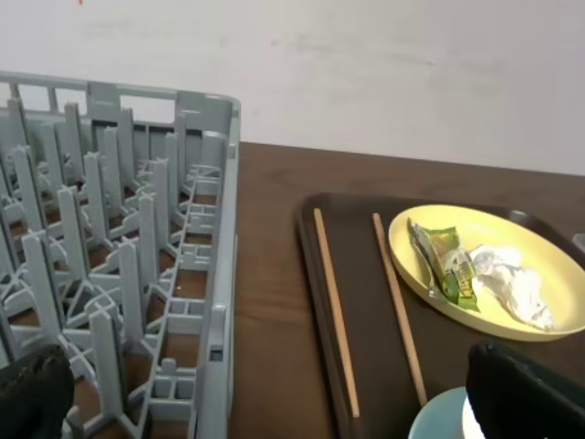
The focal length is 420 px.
Q: Depth of the wrapper located at x=443, y=257 from the viewer?
[A] 63.1 cm [B] 25.1 cm [C] 15.8 cm [D] 39.8 cm
A: D
Q: Let me know the depth of point x=356, y=76.
[A] 56.6 cm [B] 114.8 cm [C] 80.6 cm
A: A
Q: Depth of point x=427, y=149 from the viewer?
[A] 38.8 cm [B] 63.4 cm
A: B
Q: Quick check: how far is the wrapper located at x=443, y=257 from point x=427, y=149?
[A] 28.0 cm [B] 57.2 cm [C] 116.9 cm [D] 13.7 cm
A: A
Q: the depth at point x=490, y=379?
[A] 5.4 cm [B] 8.2 cm
A: B
Q: Determine the distance from point x=561, y=419 to point x=567, y=408.
A: 0.2 cm.
